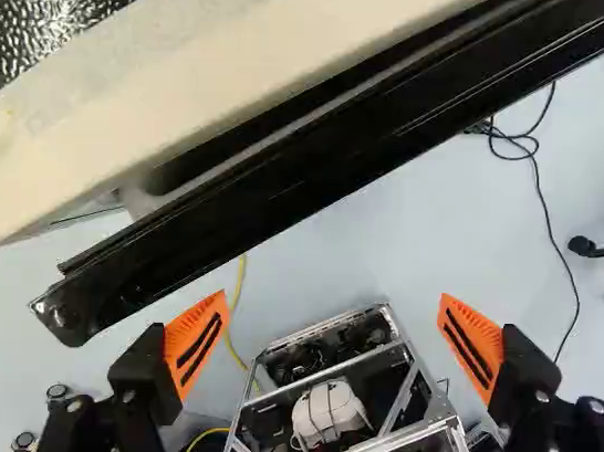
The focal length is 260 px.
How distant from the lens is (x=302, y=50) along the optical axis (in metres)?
0.11

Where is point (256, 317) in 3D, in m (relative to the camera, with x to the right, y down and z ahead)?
(-0.174, 0.356, 1.028)

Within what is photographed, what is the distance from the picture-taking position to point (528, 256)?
95.8cm

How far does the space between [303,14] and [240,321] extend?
1055 mm

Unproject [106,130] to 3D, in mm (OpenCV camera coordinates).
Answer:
(-82, -40, 124)

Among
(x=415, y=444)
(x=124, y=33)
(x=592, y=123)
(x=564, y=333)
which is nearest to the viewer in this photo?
(x=124, y=33)

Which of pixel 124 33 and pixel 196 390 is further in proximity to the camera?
pixel 196 390

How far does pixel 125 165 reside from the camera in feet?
0.42

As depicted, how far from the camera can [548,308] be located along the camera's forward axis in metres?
1.01

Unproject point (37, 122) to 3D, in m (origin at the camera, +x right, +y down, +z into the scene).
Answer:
(-0.112, -0.044, 0.125)

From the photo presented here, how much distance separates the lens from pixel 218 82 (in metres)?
0.12

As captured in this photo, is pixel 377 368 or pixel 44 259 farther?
pixel 44 259

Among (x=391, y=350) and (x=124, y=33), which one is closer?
(x=124, y=33)

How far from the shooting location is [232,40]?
114 mm

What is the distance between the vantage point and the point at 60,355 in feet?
3.54

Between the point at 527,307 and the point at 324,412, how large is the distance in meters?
1.00

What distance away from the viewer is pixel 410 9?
0.11 meters

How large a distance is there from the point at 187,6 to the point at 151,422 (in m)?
0.16

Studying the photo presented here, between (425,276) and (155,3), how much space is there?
3.490 feet

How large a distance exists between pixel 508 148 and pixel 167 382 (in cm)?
114.5

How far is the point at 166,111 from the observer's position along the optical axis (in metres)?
0.12

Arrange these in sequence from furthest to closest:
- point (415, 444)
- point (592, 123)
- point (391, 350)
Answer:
1. point (592, 123)
2. point (391, 350)
3. point (415, 444)

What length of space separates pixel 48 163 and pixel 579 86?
1.35 m
